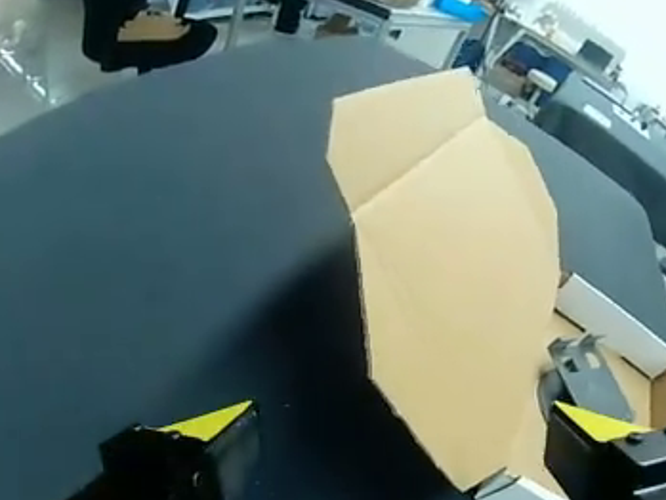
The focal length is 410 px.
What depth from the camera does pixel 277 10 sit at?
118.57 inches

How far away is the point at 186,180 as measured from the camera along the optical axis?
0.313 m

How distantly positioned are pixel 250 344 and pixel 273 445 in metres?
0.062

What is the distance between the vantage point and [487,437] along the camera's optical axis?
15.4cm

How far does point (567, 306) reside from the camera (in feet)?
0.966

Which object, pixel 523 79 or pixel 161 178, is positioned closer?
pixel 161 178

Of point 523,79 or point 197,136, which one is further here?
point 523,79

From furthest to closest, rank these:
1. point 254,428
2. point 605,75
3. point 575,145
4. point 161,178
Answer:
1. point 605,75
2. point 575,145
3. point 161,178
4. point 254,428

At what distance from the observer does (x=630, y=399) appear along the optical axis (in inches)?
10.00

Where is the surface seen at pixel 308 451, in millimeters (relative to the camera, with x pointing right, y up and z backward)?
(-16, -103, -190)

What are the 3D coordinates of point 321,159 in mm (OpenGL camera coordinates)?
(-12, 87, -383)

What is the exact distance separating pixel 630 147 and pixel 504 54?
10.759 feet

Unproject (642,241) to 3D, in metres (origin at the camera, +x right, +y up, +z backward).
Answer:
(0.474, 0.020, -0.489)

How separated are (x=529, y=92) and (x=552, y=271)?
401.8cm

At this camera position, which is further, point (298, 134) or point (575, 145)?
point (575, 145)

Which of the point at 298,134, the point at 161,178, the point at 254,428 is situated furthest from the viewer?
the point at 298,134

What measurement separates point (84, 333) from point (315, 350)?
0.468 ft

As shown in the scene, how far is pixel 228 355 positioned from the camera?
21.9 centimetres

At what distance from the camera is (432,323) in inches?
5.72

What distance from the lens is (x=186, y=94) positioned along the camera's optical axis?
41.3 centimetres

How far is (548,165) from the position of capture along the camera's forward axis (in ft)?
1.829

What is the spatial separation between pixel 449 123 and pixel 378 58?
54.1 cm

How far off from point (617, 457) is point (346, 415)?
0.168 m
